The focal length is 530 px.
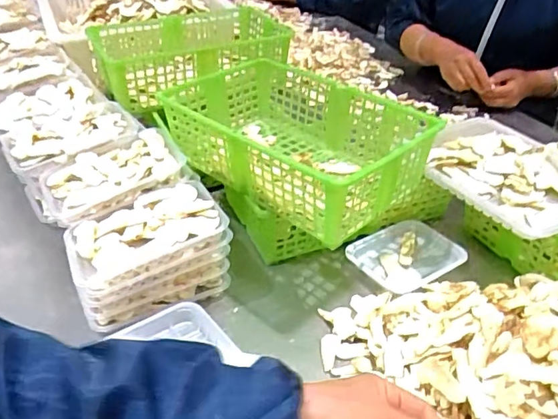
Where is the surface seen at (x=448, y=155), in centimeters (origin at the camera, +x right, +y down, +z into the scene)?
(23.4, -7.5, 72.9)

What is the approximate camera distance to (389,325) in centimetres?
60.1

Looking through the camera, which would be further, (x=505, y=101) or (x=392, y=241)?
(x=505, y=101)

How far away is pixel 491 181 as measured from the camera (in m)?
0.679

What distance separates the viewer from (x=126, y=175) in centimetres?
70.3

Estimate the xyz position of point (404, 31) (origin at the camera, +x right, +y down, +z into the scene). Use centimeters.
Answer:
(28.0, -39.6, 117.6)

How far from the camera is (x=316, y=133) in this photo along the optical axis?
812 mm

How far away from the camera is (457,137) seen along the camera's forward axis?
78.1 cm

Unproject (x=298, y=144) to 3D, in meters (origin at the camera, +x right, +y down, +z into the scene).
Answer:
(0.029, -0.099, 0.800)

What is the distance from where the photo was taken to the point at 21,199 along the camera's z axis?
873mm

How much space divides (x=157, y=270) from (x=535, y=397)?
1.339ft

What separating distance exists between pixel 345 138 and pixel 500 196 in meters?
0.229

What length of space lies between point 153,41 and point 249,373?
99.0cm

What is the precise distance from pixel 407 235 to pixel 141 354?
522mm

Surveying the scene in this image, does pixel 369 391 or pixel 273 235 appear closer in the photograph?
pixel 369 391

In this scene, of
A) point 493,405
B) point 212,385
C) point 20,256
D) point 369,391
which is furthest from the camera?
point 20,256

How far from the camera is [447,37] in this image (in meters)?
1.104

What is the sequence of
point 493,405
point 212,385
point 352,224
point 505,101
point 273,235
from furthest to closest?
1. point 505,101
2. point 273,235
3. point 352,224
4. point 493,405
5. point 212,385

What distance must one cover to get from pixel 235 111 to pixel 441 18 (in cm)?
52.1

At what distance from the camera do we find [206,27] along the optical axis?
3.661 ft

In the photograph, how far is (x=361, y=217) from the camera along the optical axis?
2.075 ft

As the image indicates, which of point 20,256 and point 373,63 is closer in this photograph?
point 20,256

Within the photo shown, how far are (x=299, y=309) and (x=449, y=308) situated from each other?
0.185 meters
